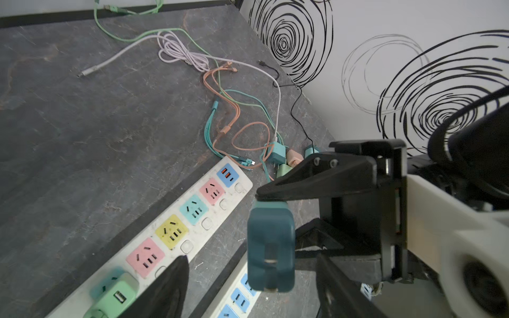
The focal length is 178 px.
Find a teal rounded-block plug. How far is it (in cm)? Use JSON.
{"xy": [271, 241], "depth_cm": 9.7}
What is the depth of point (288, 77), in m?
0.640
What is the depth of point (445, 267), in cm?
9.0
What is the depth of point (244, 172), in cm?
39.0
